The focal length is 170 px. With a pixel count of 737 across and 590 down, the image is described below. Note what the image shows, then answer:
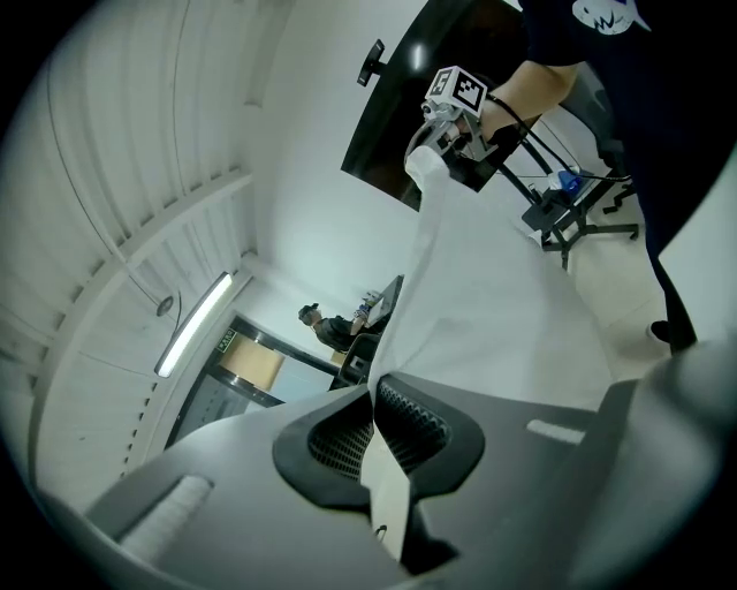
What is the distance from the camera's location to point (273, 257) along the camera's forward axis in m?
2.334

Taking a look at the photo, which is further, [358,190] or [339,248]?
[339,248]

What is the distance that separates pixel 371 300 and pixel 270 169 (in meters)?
1.905

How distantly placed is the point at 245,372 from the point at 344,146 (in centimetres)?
300.4

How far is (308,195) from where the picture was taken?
4.873 ft

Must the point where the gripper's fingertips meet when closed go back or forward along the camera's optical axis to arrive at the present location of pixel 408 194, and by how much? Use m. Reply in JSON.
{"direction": "forward", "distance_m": 0.758}

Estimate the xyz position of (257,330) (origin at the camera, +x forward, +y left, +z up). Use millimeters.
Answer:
(2466, 1808, -651)

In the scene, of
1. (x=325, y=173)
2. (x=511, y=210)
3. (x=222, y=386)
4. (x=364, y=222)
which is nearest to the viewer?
(x=511, y=210)

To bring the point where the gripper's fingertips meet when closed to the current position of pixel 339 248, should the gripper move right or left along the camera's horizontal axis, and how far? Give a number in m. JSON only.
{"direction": "left", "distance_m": 0.353}

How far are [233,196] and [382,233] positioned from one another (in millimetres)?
1730

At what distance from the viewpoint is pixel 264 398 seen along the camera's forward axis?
203.7 cm

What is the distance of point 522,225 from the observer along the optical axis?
43.77 inches

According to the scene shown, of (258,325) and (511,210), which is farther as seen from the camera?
(258,325)

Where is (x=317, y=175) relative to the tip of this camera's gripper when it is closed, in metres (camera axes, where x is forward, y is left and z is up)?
(1.212, 0.468, 1.048)

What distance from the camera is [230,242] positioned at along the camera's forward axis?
6.159 feet

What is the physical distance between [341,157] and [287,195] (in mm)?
715

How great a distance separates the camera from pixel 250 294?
7.833 ft

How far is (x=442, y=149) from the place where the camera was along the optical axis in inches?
8.85

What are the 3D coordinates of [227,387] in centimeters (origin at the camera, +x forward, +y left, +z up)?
(186.7, 203.6, -140.4)

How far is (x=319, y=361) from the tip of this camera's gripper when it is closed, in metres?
2.896

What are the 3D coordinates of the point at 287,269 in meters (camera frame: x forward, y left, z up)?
(2.445, 1.238, 0.309)

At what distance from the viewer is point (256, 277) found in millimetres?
2522

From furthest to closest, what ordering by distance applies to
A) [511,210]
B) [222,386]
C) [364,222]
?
[222,386] > [364,222] > [511,210]

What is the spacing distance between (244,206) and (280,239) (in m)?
0.616

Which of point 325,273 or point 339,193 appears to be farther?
point 325,273

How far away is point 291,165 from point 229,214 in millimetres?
1017

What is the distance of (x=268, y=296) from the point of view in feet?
8.204
